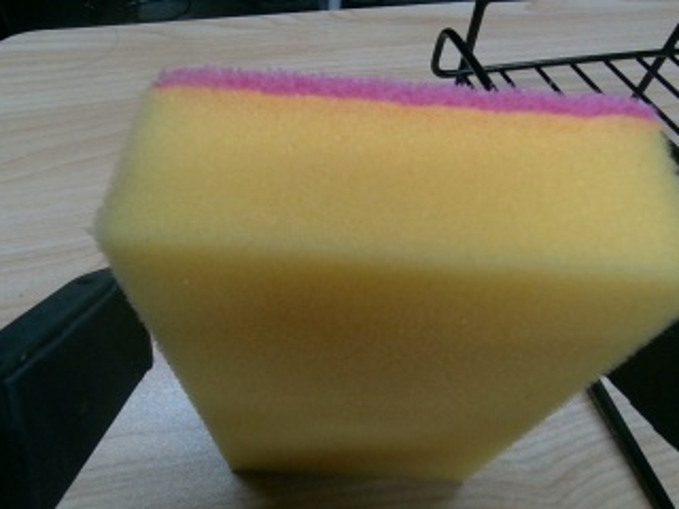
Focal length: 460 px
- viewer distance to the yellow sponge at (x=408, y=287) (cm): 5.2
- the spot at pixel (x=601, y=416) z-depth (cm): 15.0
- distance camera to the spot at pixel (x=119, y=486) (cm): 12.7
